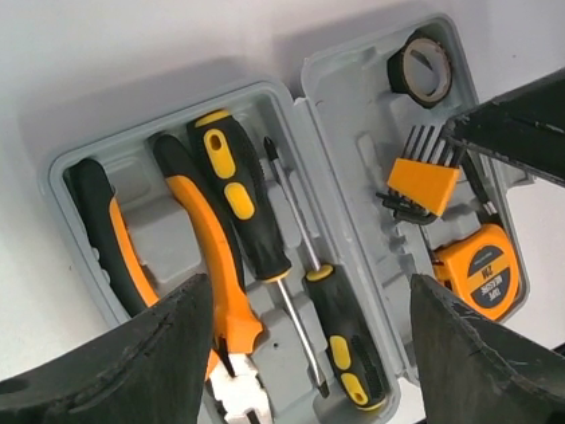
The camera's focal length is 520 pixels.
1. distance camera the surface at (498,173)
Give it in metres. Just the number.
0.331
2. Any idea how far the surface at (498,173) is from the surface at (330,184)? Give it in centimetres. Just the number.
13.0
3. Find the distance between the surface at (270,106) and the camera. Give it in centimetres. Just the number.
25.6
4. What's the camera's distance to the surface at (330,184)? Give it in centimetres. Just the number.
27.2
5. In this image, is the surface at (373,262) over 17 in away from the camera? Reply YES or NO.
NO
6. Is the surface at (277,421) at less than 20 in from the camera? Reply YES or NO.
YES
